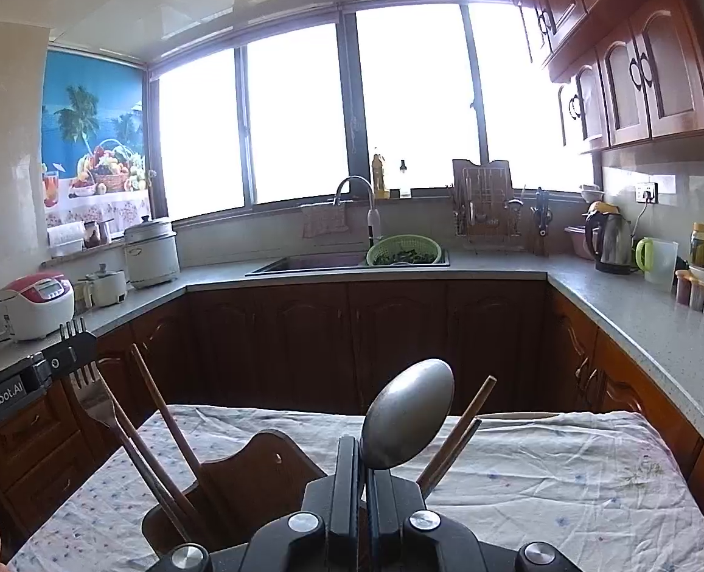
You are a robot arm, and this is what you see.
The Euclidean distance from the surface at (526,282) to the surface at (294,498) measures 119.9cm.
The Euclidean distance from the spoon at (409,420) to the surface at (319,126) measures 215.2cm.
The Euclidean distance from the surface at (271,541) to the surface at (628,189) measures 194.6cm.
The Euclidean distance from the surface at (532,127) to the surface at (552,308) measures 116.9cm.
Between the spoon at (409,420) and the surface at (319,126), the one lying at greater depth is the surface at (319,126).
Out of the surface at (532,127) and the surface at (294,498), closest to the camera is the surface at (294,498).
Of the pair the surface at (628,189) and the surface at (526,282), the one farther out is the surface at (628,189).
Of the surface at (552,308) and the surface at (271,541), the shallower in depth is the surface at (271,541).
